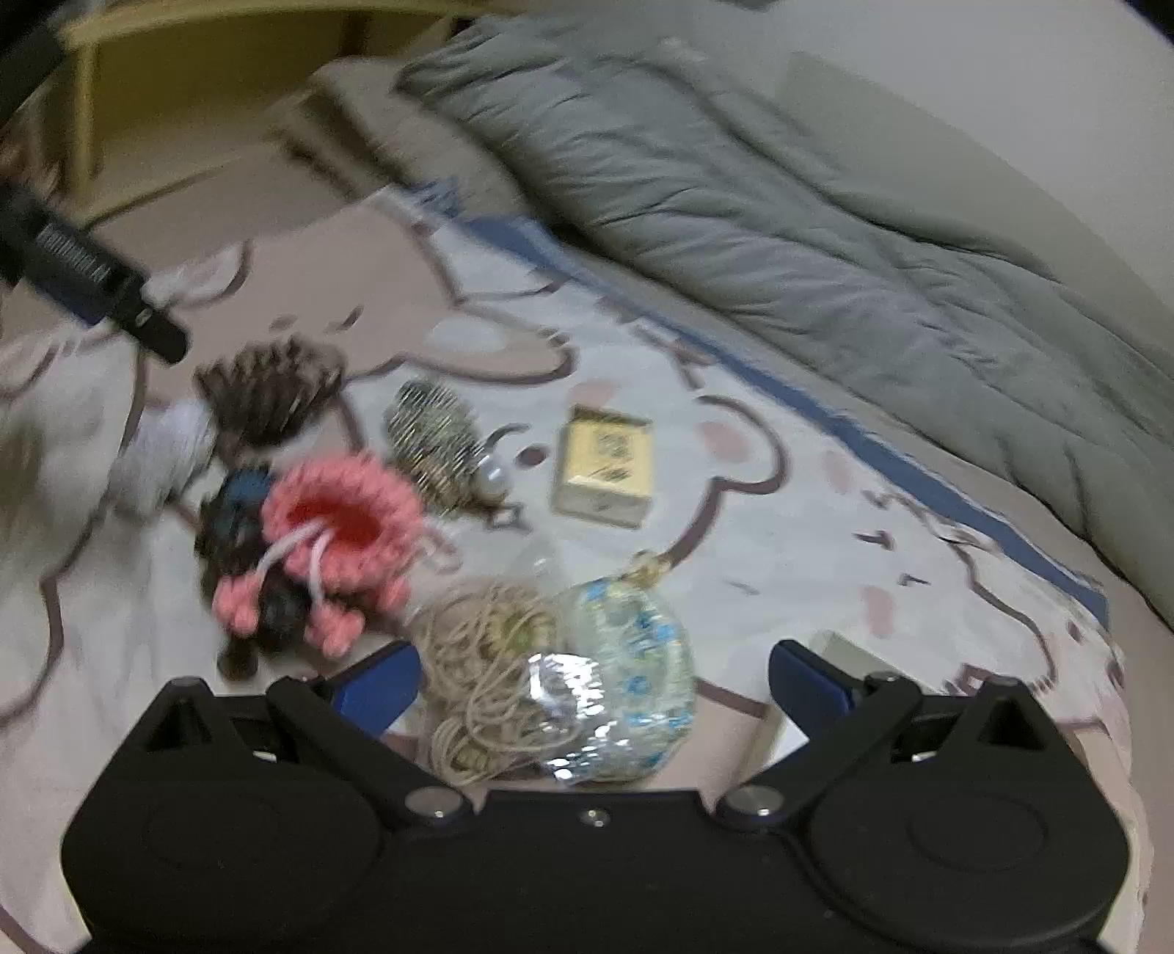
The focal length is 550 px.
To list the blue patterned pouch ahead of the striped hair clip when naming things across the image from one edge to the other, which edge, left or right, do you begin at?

right

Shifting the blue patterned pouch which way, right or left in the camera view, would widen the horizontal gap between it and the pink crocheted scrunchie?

right

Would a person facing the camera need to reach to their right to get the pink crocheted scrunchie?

yes

